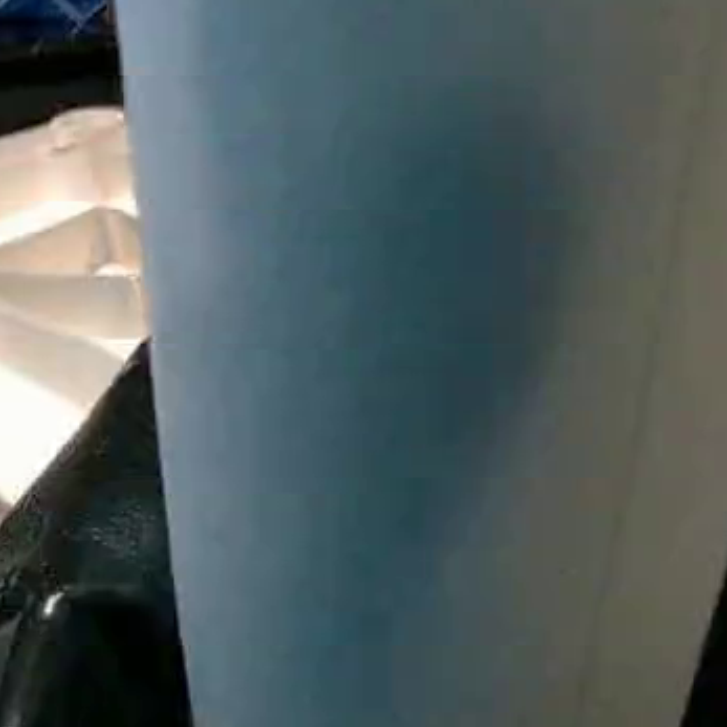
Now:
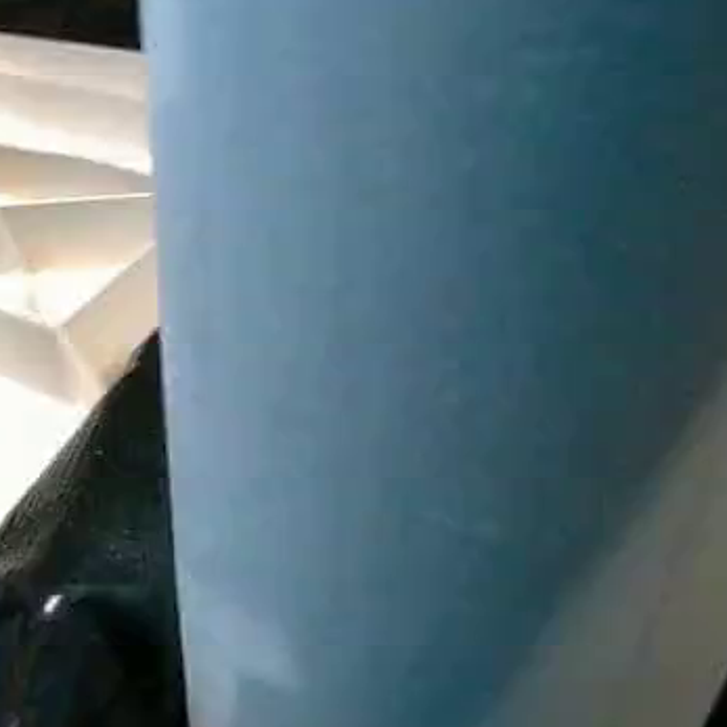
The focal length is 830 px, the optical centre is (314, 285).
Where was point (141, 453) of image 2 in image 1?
on the gripper
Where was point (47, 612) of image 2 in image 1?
on the gripper
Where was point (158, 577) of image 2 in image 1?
on the gripper
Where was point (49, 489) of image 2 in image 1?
on the gripper
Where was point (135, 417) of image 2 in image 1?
on the gripper
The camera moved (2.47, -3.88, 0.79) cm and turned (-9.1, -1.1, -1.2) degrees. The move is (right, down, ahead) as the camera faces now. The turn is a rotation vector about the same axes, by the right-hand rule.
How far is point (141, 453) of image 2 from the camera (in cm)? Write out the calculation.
Same point in image 1: it moves with the camera, so can't triangulate
Estimated depth: about 7.5 cm
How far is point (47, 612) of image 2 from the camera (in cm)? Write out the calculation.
Same point in image 1: it moves with the camera, so can't triangulate
Estimated depth: about 6.4 cm
